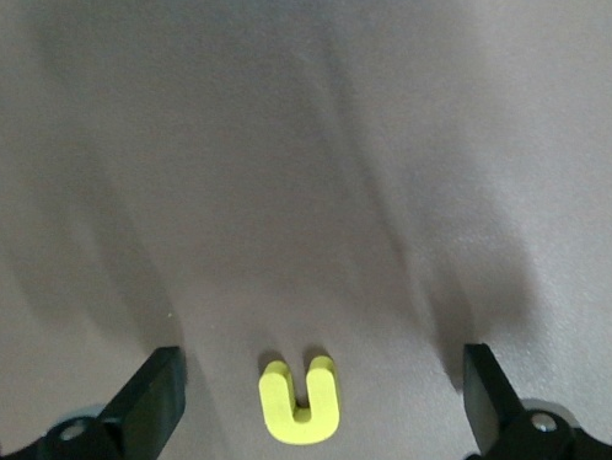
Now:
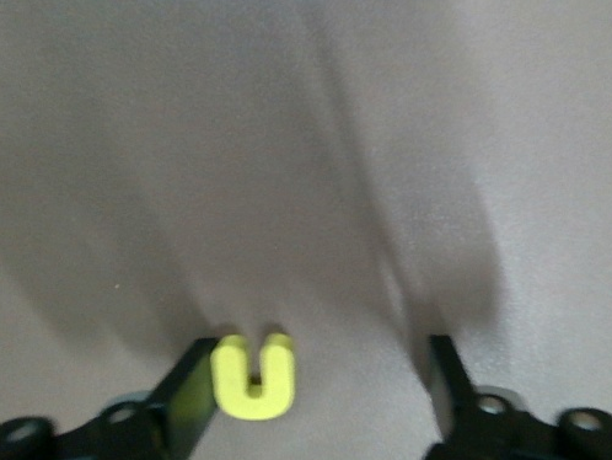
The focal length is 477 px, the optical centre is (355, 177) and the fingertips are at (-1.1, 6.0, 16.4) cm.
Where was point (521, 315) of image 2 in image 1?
[573, 334]
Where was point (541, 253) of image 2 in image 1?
[589, 270]
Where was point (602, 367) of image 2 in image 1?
out of view
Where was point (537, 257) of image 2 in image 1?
[586, 274]
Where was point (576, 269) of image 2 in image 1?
out of view
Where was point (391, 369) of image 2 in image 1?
[431, 385]
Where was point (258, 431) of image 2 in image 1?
[309, 456]
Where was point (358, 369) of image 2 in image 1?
[399, 387]
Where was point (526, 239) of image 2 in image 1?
[573, 255]
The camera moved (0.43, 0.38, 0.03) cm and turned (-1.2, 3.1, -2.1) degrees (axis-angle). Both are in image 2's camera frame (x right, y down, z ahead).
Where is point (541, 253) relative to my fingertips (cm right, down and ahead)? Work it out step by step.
In image 1: (589, 270)
Lens distortion: small
Corrected for the turn = (589, 270) rotated by (1.2, -3.1, 2.1) degrees = (554, 265)
Shift in x = 554 - 541 = 13 px
Pixels from centre = 554 - 355 = 199 px
Depth = (focal length * move right - pixels from centre * move ahead) / shift = (477 * 0.43 - 199 * 0.03) / 13 = (205.11 - 5.97) / 13 = 199.14 / 13 = 15.3 cm
Right of the camera = (x - centre x) * depth / focal length = (541 - 355) * 15.3 / 477 = 6.0 cm
Down from the camera = (y - centre y) * depth / focal length = (253 - 177) * 15.3 / 477 = 2.4 cm
From the fingertips = (right, down, depth) - fingertips = (6.0, 2.4, 15.3) - (-1.1, 6.0, 16.4) = (7.1, -3.6, -1.1) cm
Would closing now pinch that exact spot? no
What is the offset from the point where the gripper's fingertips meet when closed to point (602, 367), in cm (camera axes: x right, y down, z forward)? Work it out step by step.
In image 1: out of view, so can't triangulate
Estimated depth: about 15.0 cm
Right of the camera = (x - centre x) * depth / focal length = (602 - 355) * 15.0 / 477 = 7.8 cm
Down from the camera = (y - centre y) * depth / focal length = (367 - 177) * 15.0 / 477 = 6.0 cm
From the fingertips = (right, down, depth) - fingertips = (7.8, 6.0, 15.0) - (-1.1, 6.0, 16.4) = (8.9, 0.0, -1.4) cm
Would closing now pinch that exact spot? no
